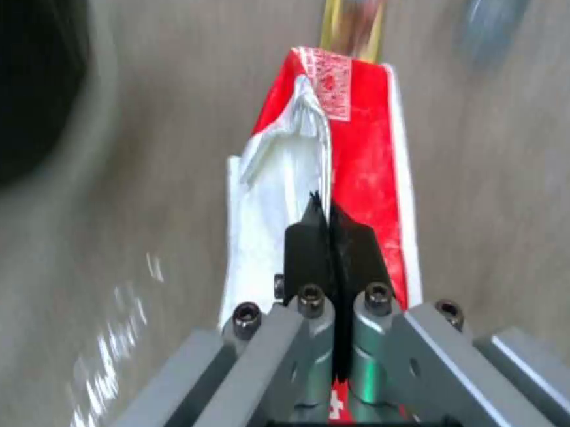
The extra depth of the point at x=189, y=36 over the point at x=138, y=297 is 3.1 inches.
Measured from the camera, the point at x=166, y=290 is 13.1 inches away.
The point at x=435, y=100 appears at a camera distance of 13.3 inches.
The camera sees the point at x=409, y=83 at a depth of 13.7 inches.
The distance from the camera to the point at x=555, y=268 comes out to 11.0 inches.
